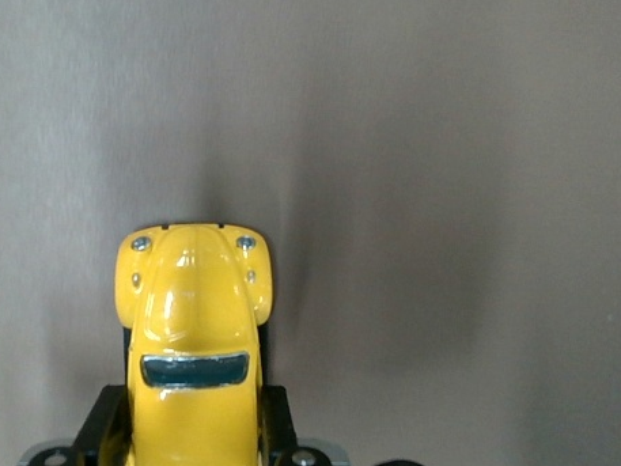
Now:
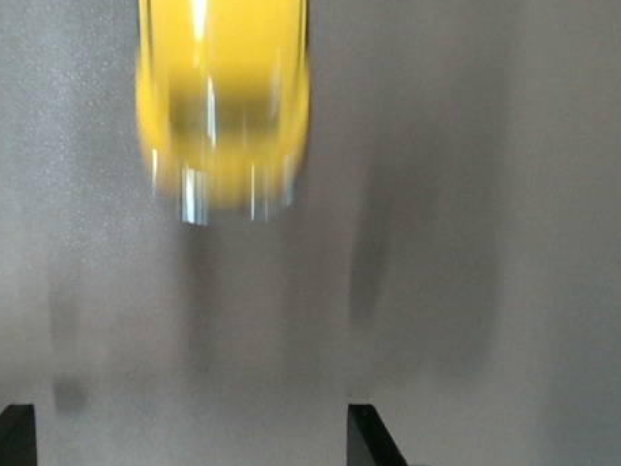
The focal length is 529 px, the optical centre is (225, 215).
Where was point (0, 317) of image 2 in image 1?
out of view
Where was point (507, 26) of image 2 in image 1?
[441, 385]
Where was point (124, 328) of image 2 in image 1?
out of view
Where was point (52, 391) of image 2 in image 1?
out of view
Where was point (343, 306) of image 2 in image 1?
out of view
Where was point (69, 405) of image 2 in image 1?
out of view
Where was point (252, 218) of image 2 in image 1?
out of view
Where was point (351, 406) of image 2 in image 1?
on the gripper
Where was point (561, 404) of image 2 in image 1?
out of view
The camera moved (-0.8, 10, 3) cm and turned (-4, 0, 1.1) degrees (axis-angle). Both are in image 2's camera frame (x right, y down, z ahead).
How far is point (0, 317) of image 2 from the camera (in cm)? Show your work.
In image 1: out of view, so can't triangulate
Depth: about 16.1 cm
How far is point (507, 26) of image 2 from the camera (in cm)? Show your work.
In image 1: (441, 385)
Lens distortion: small
With the camera's turn undone = (441, 385) rotated by (4, 0, -1.1) degrees = (440, 341)
Disparity in y = 341 - 26 = 315 px
Pixels from centre = 341 - 215 = 126 px
Depth = (focal length * move down - pixels from centre * move ahead) / disparity = (529 * 10 - 126 * 3) / 315 = (5290 - 378) / 315 = 4912 / 315 = 15.6 cm
